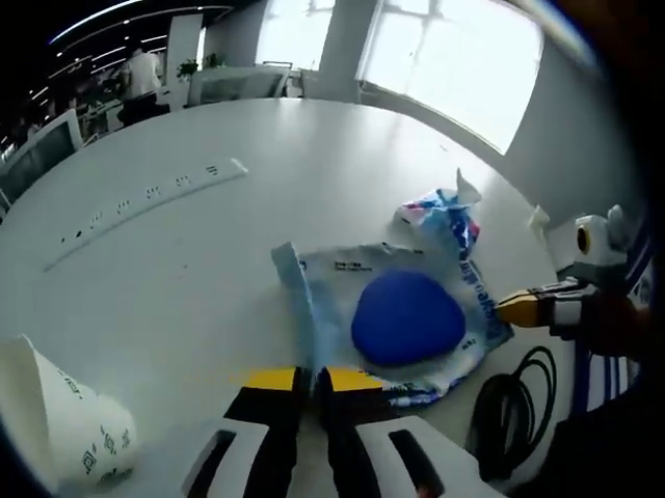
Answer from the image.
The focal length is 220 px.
How do the spot at pixel (374, 348) and the spot at pixel (335, 239) compare, which is closer to the camera?

the spot at pixel (374, 348)

Given the spot at pixel (271, 259) and the spot at pixel (391, 313), return the one closer to the camera.

the spot at pixel (391, 313)

I'd like to know the distance between the spot at pixel (271, 259) and the spot at pixel (335, 239).

around 6.5 cm

Find the real distance, not the image one, between the spot at pixel (292, 398) and the spot at pixel (374, 348).

around 6.9 cm

